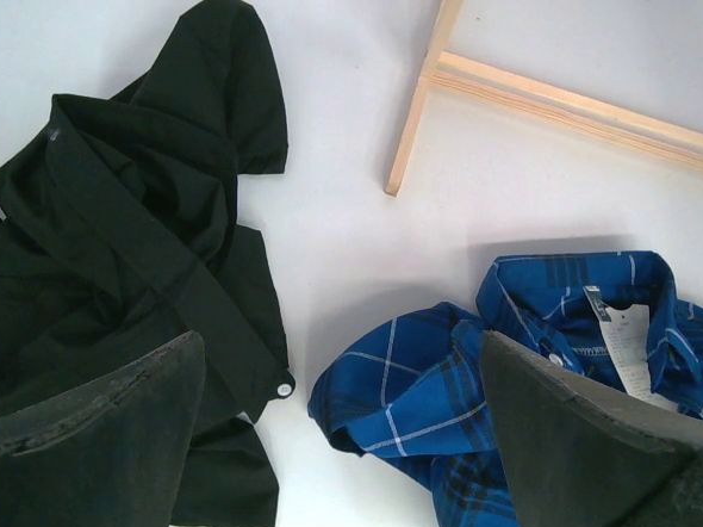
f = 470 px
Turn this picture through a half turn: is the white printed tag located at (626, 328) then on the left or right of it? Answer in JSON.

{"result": "left"}

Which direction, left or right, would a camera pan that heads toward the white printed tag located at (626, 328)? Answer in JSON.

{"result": "right"}

